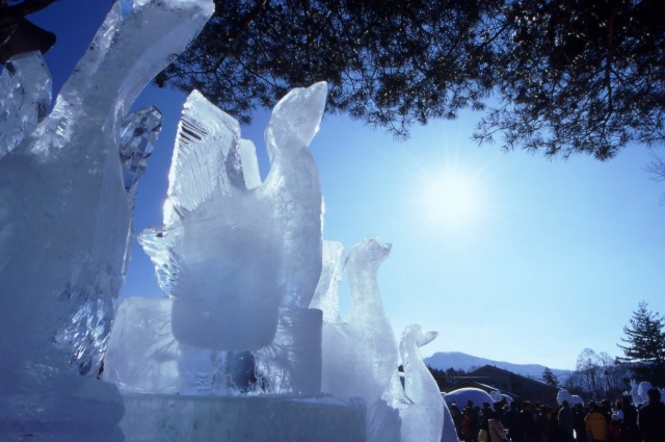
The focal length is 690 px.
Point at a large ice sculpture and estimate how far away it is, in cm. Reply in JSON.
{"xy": [240, 225], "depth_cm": 326.6}
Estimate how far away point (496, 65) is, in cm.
349.7
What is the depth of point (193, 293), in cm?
326.1
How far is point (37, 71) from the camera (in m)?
3.260
